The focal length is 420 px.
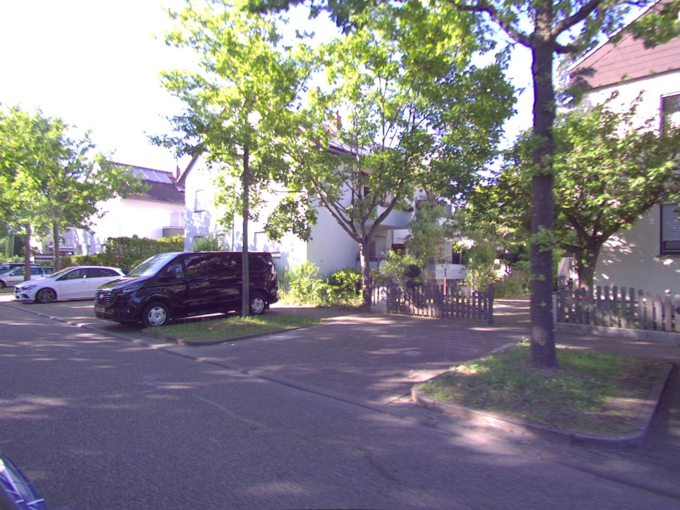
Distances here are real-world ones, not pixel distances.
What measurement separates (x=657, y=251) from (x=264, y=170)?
34.5ft

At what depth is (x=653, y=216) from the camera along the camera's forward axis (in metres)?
10.9

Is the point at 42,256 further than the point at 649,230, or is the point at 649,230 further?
the point at 42,256

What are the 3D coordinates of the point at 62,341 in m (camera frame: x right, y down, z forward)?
(-5.82, 1.75, 8.85)

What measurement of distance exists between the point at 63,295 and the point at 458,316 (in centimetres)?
1650

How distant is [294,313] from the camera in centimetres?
1279

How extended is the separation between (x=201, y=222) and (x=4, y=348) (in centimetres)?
1800

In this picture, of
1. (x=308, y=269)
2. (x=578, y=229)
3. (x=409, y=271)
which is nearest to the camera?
(x=578, y=229)

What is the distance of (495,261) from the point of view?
20.3 meters

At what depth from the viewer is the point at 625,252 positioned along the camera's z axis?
1127 cm

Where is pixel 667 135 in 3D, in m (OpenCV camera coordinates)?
(7.15, -2.53, 9.28)

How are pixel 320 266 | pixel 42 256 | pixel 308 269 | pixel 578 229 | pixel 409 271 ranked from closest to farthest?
pixel 578 229 < pixel 409 271 < pixel 308 269 < pixel 320 266 < pixel 42 256

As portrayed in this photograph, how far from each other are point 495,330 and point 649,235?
5027 mm

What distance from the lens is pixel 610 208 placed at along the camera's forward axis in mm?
8327

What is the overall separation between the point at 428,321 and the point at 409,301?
9.55 feet

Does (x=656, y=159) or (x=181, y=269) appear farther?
(x=181, y=269)

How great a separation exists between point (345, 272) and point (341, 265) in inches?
62.6

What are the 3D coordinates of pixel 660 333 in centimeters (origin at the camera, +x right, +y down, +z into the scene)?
(628, 149, 834)

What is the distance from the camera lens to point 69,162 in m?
23.1

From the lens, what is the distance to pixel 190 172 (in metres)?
26.3

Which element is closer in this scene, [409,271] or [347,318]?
[347,318]

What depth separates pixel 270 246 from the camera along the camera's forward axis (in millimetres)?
20904

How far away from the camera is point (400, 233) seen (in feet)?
81.8
